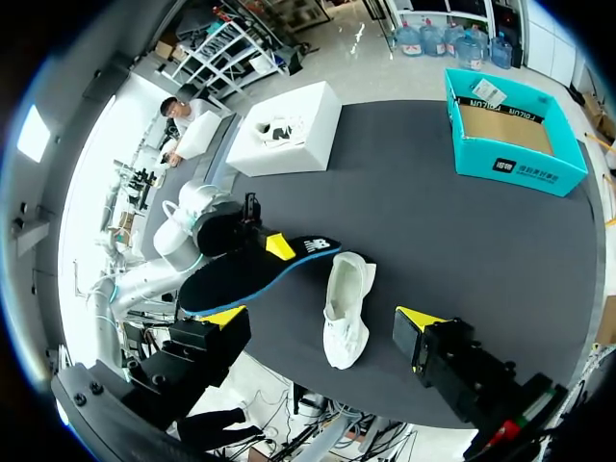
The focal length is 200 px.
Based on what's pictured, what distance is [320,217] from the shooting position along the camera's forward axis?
594mm

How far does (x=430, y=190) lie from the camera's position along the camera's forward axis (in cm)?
46.1

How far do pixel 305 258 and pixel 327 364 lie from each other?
0.382m

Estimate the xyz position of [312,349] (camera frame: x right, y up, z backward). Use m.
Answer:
(-0.029, -0.319, -0.509)

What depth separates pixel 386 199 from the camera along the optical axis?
51.3 centimetres

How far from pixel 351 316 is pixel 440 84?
7.001ft

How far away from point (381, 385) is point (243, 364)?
170.4 centimetres

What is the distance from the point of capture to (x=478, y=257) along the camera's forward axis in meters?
0.372

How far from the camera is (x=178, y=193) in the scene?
123.6cm

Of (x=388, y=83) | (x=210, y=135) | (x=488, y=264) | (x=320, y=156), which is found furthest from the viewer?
(x=388, y=83)

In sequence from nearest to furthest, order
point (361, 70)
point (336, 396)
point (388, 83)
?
point (336, 396) → point (388, 83) → point (361, 70)

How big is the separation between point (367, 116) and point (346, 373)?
80.0 centimetres

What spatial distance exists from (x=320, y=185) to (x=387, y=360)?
0.535m

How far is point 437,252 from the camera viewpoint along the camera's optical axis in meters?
0.425

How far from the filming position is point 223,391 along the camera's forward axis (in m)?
1.608

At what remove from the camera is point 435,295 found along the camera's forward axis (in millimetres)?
404

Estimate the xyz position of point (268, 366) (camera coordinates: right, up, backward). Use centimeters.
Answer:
(-18.3, -43.5, -56.3)

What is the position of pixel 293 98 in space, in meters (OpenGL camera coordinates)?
(-0.113, 0.529, -0.637)

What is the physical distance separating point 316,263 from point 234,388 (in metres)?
2.041

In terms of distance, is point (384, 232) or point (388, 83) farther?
point (388, 83)

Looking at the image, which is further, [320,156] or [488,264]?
[320,156]

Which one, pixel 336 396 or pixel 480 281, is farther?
pixel 336 396

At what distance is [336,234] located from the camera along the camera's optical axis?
1.829ft
